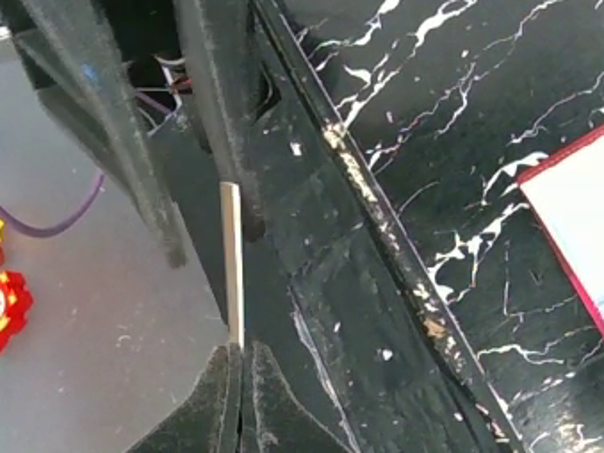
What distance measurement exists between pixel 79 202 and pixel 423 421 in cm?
34.5

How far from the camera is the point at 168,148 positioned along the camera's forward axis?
20.85 inches

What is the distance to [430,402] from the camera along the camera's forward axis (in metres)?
0.378

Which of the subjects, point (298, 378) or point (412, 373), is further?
point (298, 378)

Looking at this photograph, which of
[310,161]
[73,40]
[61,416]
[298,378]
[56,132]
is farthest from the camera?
[56,132]

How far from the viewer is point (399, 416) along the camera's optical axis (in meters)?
0.385

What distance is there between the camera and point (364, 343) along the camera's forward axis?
16.01 inches

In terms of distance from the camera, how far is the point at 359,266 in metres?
0.420

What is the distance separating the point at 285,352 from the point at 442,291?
0.350ft

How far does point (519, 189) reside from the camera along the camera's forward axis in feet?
1.225

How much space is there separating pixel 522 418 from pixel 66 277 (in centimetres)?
38.1

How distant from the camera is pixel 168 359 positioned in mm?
486

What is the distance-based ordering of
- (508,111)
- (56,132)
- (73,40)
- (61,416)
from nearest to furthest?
(73,40), (508,111), (61,416), (56,132)

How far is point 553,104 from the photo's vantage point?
1.224ft

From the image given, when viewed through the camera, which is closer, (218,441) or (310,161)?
(218,441)

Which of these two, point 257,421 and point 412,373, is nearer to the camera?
point 257,421

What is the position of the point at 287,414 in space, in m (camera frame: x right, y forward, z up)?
(-0.002, 0.100, -0.027)

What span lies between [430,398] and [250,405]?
0.957ft

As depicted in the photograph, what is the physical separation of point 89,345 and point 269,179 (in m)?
0.201

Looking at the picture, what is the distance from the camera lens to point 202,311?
0.478 m

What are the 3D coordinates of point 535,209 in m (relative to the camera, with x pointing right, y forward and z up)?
(0.115, 0.356, 0.008)

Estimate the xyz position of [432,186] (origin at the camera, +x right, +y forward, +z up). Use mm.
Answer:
(72, 401, 22)

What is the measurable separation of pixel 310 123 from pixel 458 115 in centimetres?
10.2
